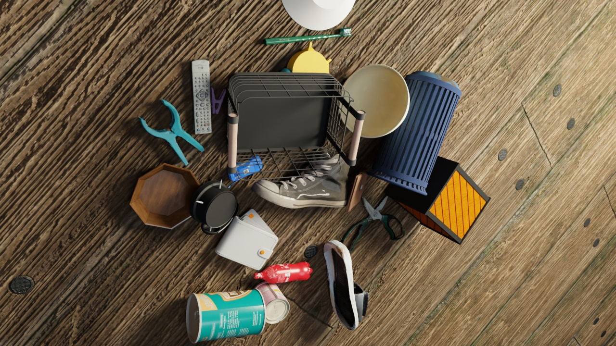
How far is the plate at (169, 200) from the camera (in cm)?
83.3
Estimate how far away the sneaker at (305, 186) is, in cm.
92.5
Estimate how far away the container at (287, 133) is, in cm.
81.1
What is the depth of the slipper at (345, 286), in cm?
109.0
